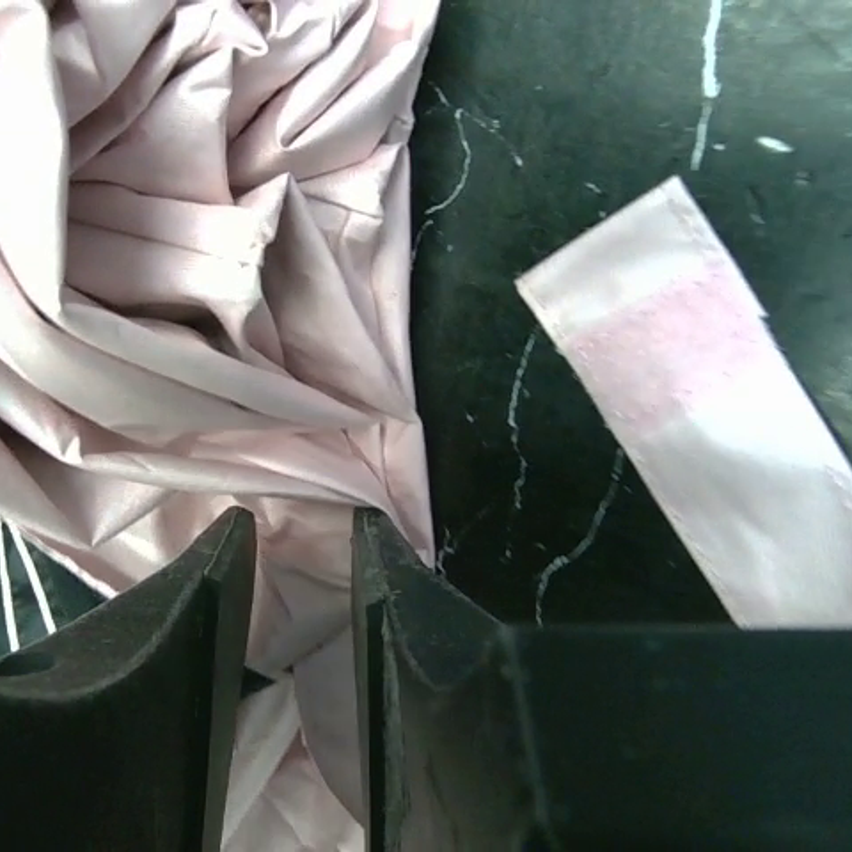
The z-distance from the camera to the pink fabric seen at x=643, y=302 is 13 cm.
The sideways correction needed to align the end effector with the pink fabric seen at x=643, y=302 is 6 cm to the right.
